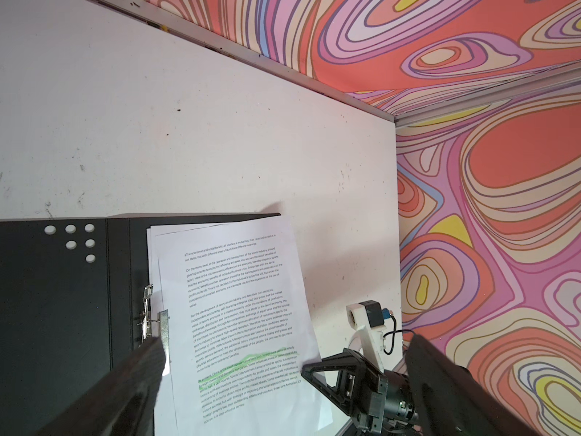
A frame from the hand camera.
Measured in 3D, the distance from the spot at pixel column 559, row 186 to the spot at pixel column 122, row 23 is 34.8 inches.
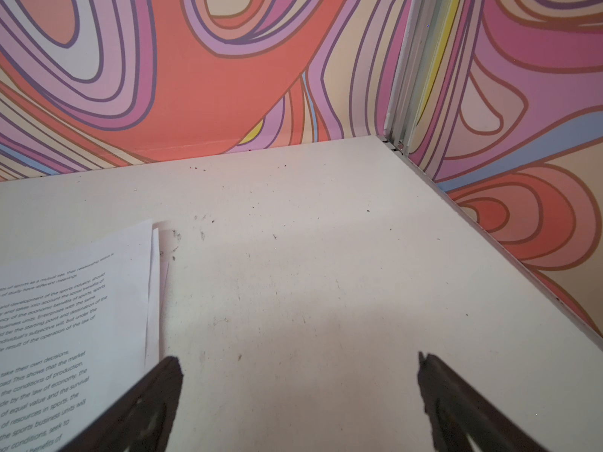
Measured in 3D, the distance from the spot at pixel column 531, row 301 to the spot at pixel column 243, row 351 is 9.0 inches.
